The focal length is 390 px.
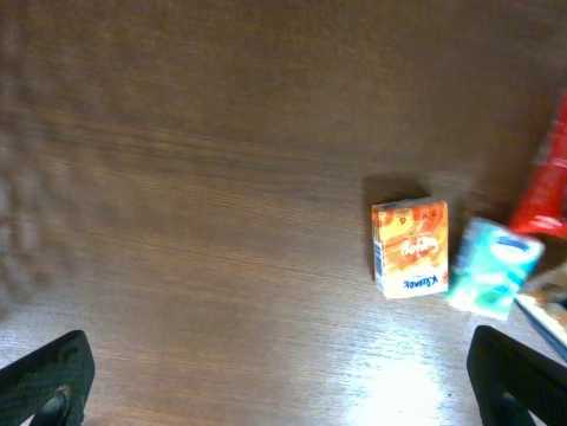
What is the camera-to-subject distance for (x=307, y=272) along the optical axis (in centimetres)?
32.6

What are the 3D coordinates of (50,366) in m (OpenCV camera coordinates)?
(-0.047, 0.031, 0.077)

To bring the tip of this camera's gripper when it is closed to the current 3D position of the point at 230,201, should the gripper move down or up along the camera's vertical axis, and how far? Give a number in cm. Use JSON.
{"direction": "up", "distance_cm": 4.3}

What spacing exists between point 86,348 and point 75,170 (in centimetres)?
23.7

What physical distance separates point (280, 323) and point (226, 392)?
0.283ft

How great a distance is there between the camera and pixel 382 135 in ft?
0.985

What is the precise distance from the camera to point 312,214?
31.3cm

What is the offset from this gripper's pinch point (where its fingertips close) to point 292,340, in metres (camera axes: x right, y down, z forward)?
(0.009, 0.080, 0.248)

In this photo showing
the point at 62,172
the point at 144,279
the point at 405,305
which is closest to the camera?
the point at 62,172

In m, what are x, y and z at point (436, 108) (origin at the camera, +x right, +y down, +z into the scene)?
(0.119, -0.081, 0.298)

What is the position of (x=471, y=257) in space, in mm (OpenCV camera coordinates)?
(151, 35, 305)

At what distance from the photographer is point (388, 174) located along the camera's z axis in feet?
1.013

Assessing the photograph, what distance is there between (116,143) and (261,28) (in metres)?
0.136

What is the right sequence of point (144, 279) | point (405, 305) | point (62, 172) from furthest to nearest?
point (405, 305)
point (144, 279)
point (62, 172)

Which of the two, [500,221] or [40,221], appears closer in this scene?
[40,221]

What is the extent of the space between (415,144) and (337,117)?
2.63 inches

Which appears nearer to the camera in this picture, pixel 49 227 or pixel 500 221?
pixel 49 227

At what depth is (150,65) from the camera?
0.902 feet

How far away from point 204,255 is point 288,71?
0.158 metres

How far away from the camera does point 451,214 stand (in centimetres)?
32.2

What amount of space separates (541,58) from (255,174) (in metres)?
0.239

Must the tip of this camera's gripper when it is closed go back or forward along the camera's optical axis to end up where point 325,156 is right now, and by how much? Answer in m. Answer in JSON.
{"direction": "forward", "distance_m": 0.206}

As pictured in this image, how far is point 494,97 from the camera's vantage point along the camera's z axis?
29.9 cm

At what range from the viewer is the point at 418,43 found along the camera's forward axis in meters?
0.284

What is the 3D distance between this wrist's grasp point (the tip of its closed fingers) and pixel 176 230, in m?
0.230

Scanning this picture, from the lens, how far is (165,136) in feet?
0.947
